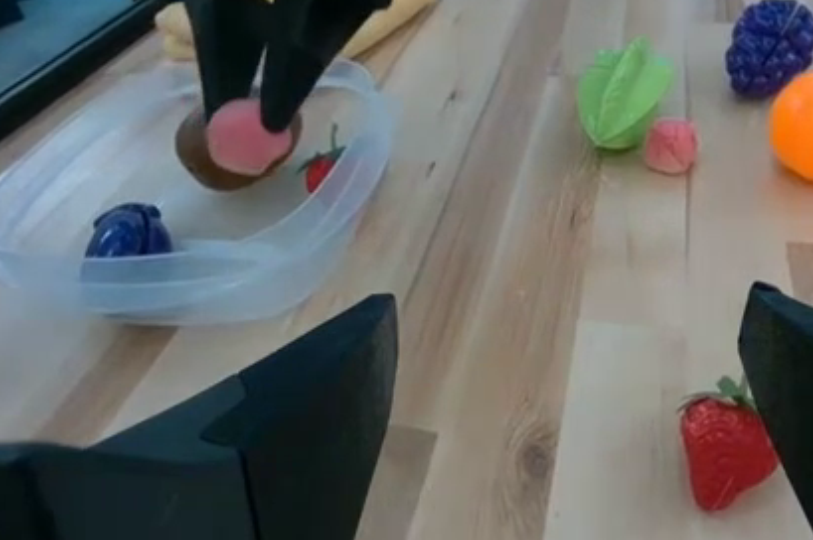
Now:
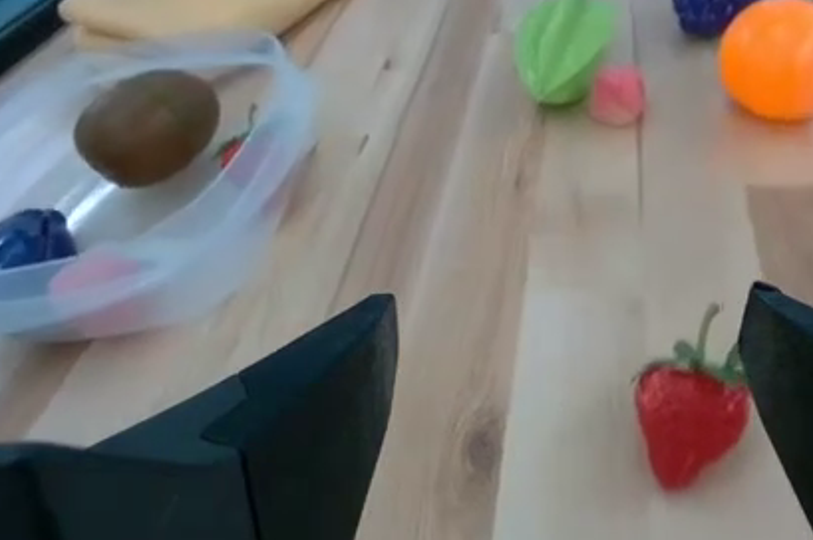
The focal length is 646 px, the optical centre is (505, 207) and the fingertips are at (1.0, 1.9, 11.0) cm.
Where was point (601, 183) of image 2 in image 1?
[651, 226]
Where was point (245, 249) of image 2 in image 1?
[322, 258]
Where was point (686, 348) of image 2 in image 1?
[729, 383]
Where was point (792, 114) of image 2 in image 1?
out of view
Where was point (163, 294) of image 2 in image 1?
[248, 292]
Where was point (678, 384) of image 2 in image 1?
[722, 415]
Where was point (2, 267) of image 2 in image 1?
[111, 254]
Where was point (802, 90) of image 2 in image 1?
out of view
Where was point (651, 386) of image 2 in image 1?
[697, 416]
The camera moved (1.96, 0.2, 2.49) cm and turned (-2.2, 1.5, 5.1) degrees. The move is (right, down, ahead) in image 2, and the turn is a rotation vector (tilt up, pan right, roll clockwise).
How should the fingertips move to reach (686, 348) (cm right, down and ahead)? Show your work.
Same point in image 1: (729, 383)
Lens distortion: small
Corrected for the turn = (729, 383) rotated by (2.2, -1.5, -5.1) degrees = (722, 336)
Disparity in x = 722 - 686 = 36 px
Pixels from centre = 722 - 505 = 217 px
Depth = (focal length * move right - pixels from centre * move ahead) / disparity = (646 * 1.96 - 217 * 2.49) / 36 = (1266.16 - 540.33) / 36 = 725.83 / 36 = 20.2 cm
Right of the camera = (x - centre x) * depth / focal length = (686 - 505) * 20.2 / 646 = 5.7 cm
Down from the camera = (y - centre y) * depth / focal length = (348 - 207) * 20.2 / 646 = 4.4 cm
Offset = (right, down, depth) - fingertips = (5.7, 4.4, 20.2) - (1.0, 1.9, 11.0) = (4.7, 2.5, 9.2) cm
If I closed now, would that point be between the fingertips? no
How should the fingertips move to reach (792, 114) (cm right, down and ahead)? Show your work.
Same point in image 1: out of view, so can't triangulate
Depth by eye: about 28.2 cm
Right of the camera = (x - centre x) * depth / focal length = (792 - 505) * 28.2 / 646 = 12.5 cm
Down from the camera = (y - centre y) * depth / focal length = (114 - 207) * 28.2 / 646 = -4.1 cm
Offset = (right, down, depth) - fingertips = (12.5, -4.1, 28.2) - (1.0, 1.9, 11.0) = (11.5, -6.0, 17.2) cm
If I closed now, would that point be between the fingertips? no
